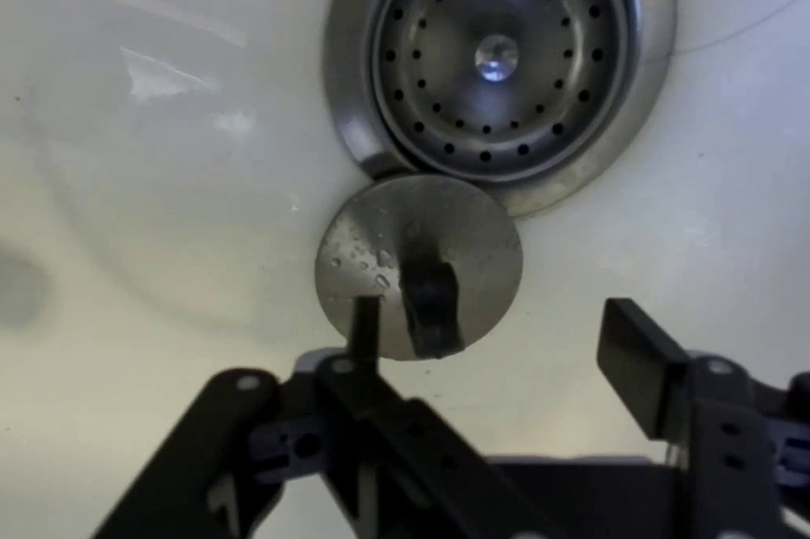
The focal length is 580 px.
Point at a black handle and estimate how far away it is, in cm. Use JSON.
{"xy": [430, 310], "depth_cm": 18.1}
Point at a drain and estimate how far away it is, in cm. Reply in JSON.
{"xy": [493, 108], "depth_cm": 19.3}
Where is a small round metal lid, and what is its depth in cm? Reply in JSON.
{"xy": [355, 255], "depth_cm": 20.2}
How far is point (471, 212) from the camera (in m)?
0.20
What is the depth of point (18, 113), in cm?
18.1
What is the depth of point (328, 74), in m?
0.18
